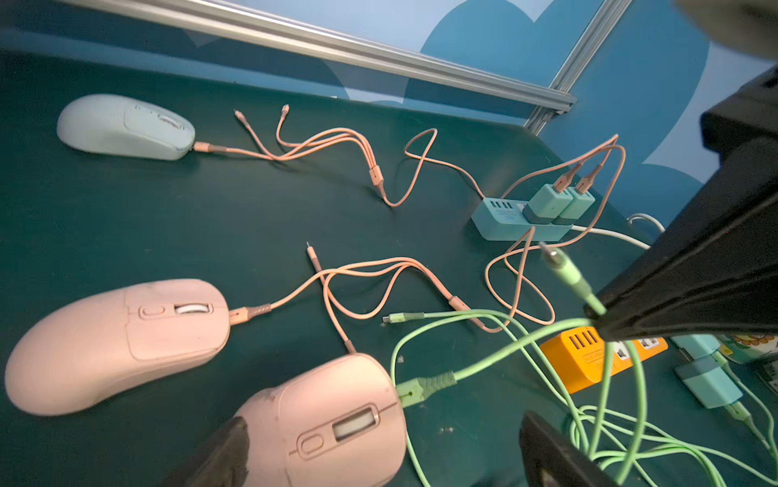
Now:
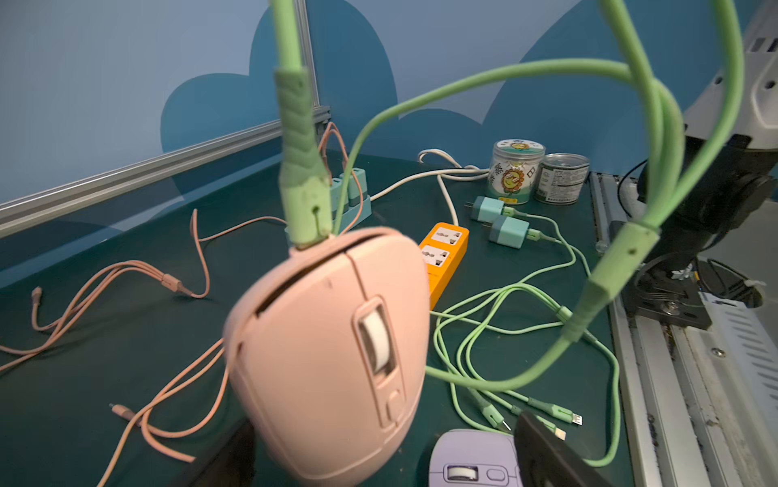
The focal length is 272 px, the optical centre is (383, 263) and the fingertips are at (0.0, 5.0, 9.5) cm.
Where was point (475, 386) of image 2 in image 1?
out of view
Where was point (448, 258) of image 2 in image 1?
[631, 358]
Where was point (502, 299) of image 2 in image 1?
[669, 450]
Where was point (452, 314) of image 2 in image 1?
[600, 416]
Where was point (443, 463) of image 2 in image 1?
out of view
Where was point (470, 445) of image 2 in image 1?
out of view
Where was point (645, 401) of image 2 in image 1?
out of view
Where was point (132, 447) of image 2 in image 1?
[309, 290]
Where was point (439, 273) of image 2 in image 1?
[618, 368]
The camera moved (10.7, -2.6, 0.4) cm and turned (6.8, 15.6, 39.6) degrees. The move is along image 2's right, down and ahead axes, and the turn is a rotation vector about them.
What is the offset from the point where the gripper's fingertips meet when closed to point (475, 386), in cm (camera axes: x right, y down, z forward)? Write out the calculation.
In image 1: out of view, so can't triangulate
Estimated depth ≈ 23.0 cm
Right of the camera ≈ 7.7 cm
Down from the camera ≈ 9.7 cm
From the fingertips = (right, down, depth) - fingertips = (7.7, 9.7, 23.0) - (0.0, 5.0, 9.5) = (7.7, 4.7, 13.5) cm
Between the fingers? no
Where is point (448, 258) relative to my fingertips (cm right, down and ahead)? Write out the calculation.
In image 1: (631, 358)
Lens distortion: small
Without the rotation = (631, 358) rotated by (-6.8, -15.6, -39.6) degrees = (537, 242)
Parallax in x = 537 - 448 = 89 px
Pixels from centre = 537 - 383 = 154 px
Depth = (focal length · move right - pixels from centre · move ahead) / parallax = (272 · 10.7 - 154 · 0.4) / 89 = (2910.4 - 61.6) / 89 = 2848.8 / 89 = 32.0 cm
Right of the camera = (x - centre x) · depth / focal length = (448 - 383) · 32.0 / 272 = 7.6 cm
Down from the camera = (y - centre y) · depth / focal length = (258 - 263) · 32.0 / 272 = -0.6 cm
From the fingertips = (right, down, depth) - fingertips = (7.6, -0.6, 32.0) - (0.0, 5.0, 9.5) = (7.6, -5.6, 22.5) cm
Between the fingers? no
